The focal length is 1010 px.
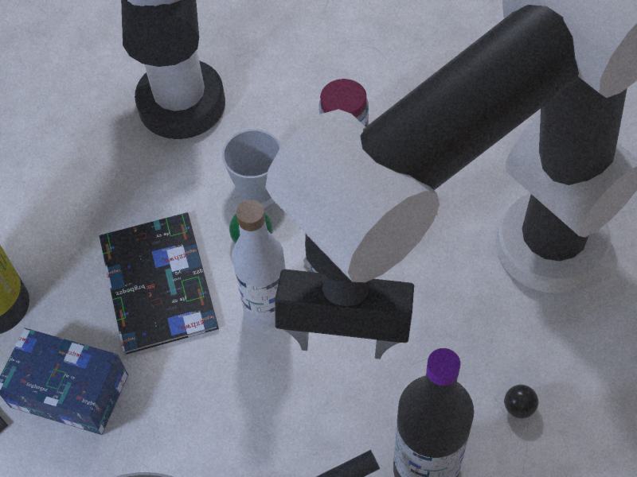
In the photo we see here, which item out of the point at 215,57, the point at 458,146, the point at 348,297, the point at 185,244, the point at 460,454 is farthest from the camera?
the point at 215,57

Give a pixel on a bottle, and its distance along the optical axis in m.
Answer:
(433,420), 0.978 m

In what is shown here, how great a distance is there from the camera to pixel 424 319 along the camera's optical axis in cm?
127.5

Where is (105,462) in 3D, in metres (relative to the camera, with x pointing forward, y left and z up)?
(1.194, 0.251, -0.264)

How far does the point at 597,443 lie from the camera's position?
1.184 metres

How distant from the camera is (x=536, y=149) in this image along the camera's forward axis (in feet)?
3.740

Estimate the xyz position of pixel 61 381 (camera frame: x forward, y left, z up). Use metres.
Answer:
(1.181, 0.300, -0.167)

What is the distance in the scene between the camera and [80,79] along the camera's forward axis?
149.7 centimetres

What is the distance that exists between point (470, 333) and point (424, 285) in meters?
0.089

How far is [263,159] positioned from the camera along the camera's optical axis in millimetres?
1379

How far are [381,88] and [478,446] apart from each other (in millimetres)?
549

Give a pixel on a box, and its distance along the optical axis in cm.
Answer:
[63,381], 118.1 cm

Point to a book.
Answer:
[157,283]

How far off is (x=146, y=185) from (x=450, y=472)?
1.923ft

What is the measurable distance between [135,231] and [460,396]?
1.809ft

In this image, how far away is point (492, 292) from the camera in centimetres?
129.1

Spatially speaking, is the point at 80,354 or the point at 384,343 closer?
the point at 384,343

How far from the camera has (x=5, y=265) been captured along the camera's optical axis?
122.2cm

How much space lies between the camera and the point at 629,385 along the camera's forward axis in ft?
4.000

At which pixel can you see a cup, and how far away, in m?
[250,161], 1.383 m

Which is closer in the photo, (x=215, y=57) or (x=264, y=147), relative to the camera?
(x=264, y=147)
